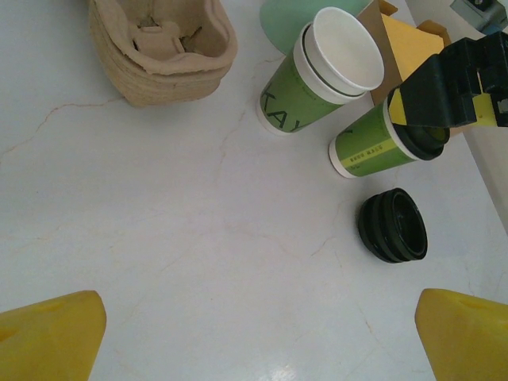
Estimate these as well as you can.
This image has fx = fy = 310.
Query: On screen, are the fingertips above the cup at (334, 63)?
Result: No.
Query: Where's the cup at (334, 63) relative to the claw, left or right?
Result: right
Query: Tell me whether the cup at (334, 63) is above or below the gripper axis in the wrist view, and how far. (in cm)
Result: up: 5.3
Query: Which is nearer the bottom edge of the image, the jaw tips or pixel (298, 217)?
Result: The jaw tips.
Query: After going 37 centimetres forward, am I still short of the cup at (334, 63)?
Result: No.
